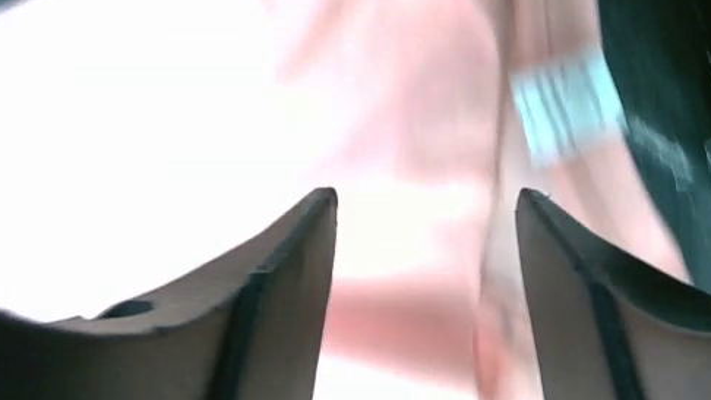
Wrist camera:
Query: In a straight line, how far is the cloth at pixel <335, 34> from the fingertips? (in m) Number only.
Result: 0.080
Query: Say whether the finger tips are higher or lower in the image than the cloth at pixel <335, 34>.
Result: lower
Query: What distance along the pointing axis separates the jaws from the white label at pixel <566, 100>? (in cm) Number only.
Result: 5.6
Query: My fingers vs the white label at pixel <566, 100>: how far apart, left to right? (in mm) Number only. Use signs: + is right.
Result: 50
